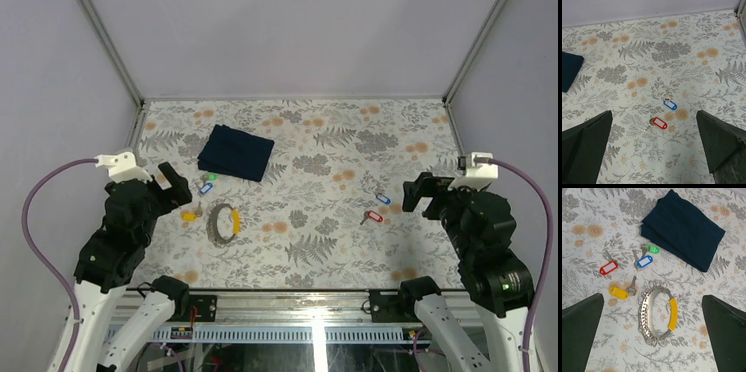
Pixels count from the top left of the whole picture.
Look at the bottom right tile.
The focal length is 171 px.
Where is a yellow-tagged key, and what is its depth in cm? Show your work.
Pixel: (618, 292)
Endpoints: (608, 288), (627, 297)
Size in pixels = √((627 - 608)² + (297 - 288)²) = 21 px
Real size ≈ 5.0 cm
Depth = focal length · real size / size in pixels = 171 · 5.0 / 21 = 40.7 cm
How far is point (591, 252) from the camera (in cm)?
43.1
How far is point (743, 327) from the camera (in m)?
0.08
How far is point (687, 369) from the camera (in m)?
0.41
